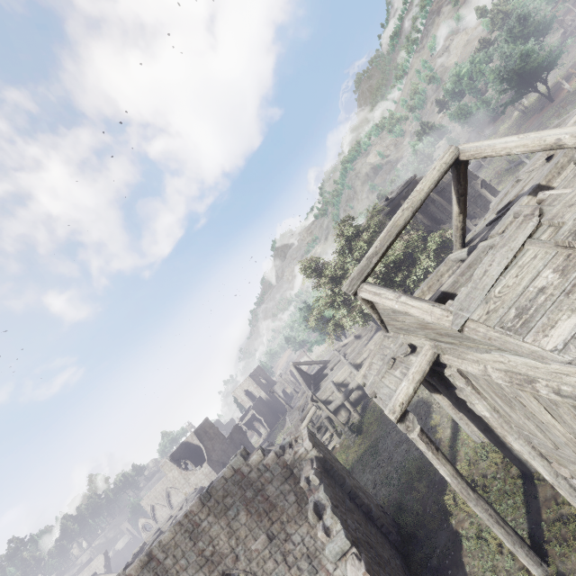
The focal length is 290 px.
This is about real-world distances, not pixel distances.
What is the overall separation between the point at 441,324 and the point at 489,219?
9243 mm

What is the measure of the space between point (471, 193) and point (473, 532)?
27.8m

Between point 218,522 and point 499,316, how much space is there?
13.4 metres

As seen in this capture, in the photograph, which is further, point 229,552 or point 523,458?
point 229,552

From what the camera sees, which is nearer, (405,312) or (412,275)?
(405,312)

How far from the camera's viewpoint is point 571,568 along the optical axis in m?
7.04

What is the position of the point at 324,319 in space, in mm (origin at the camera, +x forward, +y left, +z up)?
(42625, -5395, -4729)

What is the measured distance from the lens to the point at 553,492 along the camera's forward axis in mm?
8508

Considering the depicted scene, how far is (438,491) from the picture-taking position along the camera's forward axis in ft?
39.8

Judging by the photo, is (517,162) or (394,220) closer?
(394,220)

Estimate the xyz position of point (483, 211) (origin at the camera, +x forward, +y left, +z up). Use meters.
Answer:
(27.70, -18.83, 7.32)

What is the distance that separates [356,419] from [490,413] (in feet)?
56.7

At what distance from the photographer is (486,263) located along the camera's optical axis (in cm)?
561

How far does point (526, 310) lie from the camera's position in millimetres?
4668

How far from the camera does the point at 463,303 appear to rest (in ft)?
18.0

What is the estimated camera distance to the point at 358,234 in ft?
68.0

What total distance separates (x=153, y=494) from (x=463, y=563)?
4975cm

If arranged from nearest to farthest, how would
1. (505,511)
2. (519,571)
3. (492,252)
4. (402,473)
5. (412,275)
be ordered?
(492,252) < (519,571) < (505,511) < (402,473) < (412,275)

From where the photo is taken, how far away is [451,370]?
796cm

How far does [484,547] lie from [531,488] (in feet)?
7.78

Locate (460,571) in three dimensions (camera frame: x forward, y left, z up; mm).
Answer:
(9148, -5475, -9020)

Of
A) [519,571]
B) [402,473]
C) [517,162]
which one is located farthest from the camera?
[517,162]

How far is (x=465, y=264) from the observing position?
1028cm
